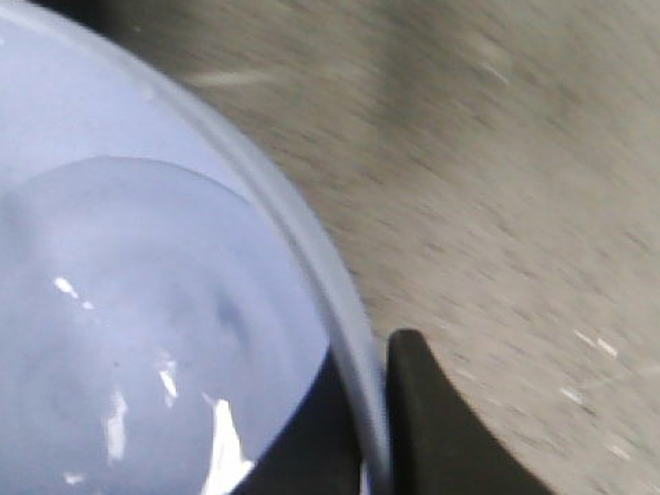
Operator: Distance of the point at (205,419) from the lens? Reply in plain English.
Robot: The distance between the camera and the point at (205,419) comes out to 15.2 centimeters.
Operator: What distance separates the point at (285,288) from the camera? Reply in plain English.
Robot: The range from the camera to the point at (285,288) is 14.0 centimeters.
Operator: Depth check: which is nearer the camera, the point at (259,199) or the point at (566,29)? Reply in plain English.
Robot: Of the point at (259,199) and the point at (566,29), the camera is closer to the point at (259,199).
Operator: how far away is the point at (573,250) from the camera in this shot
Reply in plain English.
Robot: Seen from the camera, the point at (573,250) lies at a depth of 23.2 centimeters.
